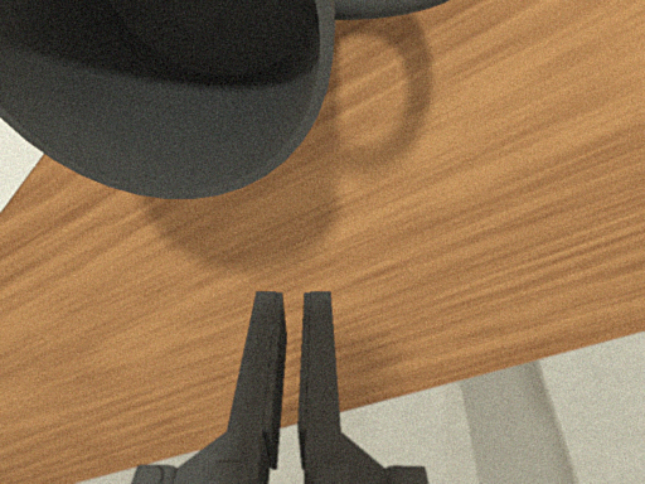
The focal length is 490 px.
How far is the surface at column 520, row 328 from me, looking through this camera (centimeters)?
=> roughly 30.5 centimeters
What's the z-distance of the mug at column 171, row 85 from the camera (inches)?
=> roughly 7.2 inches
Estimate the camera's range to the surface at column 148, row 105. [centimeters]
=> roughly 16.8 centimeters
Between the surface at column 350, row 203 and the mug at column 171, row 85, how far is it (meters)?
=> roughly 0.102 meters
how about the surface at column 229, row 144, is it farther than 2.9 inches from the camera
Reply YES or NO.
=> YES
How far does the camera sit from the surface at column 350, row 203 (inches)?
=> roughly 9.6 inches
